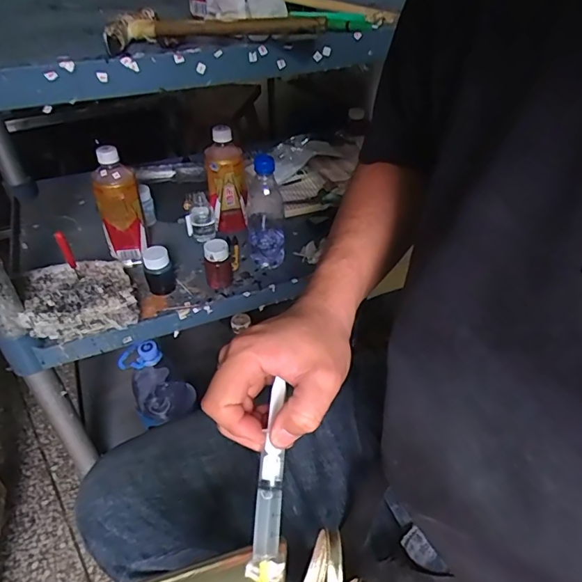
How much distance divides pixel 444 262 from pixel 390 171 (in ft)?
0.55

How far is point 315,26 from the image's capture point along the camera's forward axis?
0.48 m

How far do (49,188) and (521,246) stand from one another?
0.92 metres

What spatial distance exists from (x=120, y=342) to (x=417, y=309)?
49.5 cm

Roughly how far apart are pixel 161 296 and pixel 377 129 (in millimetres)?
436

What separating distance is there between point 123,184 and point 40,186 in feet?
1.06

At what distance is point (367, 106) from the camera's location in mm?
1133

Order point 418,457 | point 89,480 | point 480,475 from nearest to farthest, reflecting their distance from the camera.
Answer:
point 480,475 < point 418,457 < point 89,480

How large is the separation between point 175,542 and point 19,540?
2.104 feet

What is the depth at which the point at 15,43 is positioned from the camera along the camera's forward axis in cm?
54.3

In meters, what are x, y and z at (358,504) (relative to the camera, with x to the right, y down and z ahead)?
(0.055, 0.173, 0.379)

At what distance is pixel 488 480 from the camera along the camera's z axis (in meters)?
0.27

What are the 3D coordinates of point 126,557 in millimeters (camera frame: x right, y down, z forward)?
(-180, 291, 511)

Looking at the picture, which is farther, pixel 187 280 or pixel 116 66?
pixel 187 280

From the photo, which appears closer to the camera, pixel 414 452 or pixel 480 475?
pixel 480 475

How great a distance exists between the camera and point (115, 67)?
46.4cm

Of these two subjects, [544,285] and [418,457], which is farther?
[418,457]

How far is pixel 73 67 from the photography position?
450mm

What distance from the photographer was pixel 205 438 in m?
0.50

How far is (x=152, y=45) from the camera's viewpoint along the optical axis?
1.671ft

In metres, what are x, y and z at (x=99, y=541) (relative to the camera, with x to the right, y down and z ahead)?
(-0.207, 0.272, 0.508)

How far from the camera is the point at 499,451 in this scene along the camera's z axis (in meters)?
0.27

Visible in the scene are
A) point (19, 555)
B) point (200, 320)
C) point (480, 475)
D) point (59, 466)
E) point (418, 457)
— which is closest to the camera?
point (480, 475)
